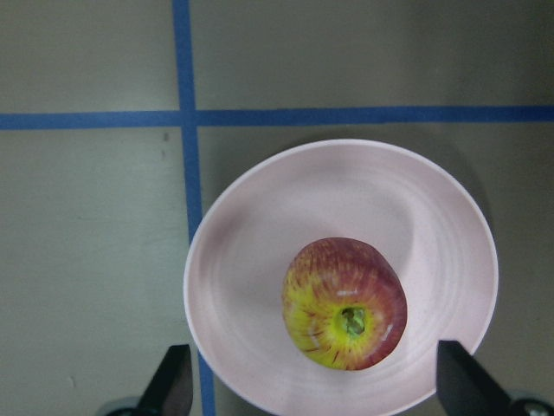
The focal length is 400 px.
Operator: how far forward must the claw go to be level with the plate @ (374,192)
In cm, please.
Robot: 10.3 cm
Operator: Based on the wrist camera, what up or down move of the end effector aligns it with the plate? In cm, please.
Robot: up: 5.8 cm
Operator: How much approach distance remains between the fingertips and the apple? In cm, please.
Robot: 4.8 cm
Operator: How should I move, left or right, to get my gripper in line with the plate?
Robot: right
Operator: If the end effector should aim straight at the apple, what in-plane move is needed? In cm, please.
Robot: right: 2.2 cm / up: 0.2 cm
